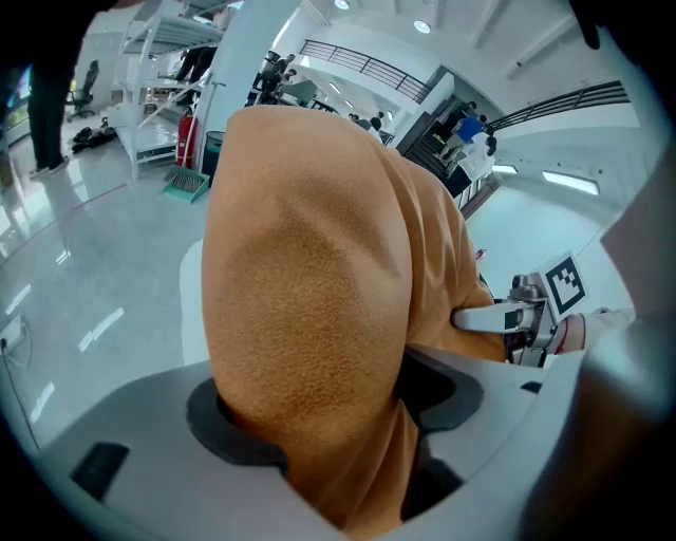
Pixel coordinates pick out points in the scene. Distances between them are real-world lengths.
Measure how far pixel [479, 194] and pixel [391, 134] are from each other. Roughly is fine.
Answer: Approx. 3.1 metres.
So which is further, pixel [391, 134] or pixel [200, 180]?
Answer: Pixel [391, 134].
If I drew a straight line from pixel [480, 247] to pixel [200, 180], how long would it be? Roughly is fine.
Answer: Approx. 4.6 metres.
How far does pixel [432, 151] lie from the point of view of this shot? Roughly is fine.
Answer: Approx. 2.8 metres.
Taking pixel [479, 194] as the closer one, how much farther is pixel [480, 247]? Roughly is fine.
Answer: Approx. 1.1 metres.
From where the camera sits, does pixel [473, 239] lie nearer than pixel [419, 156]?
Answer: No.
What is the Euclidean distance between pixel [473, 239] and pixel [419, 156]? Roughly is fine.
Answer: Approx. 2.3 metres.
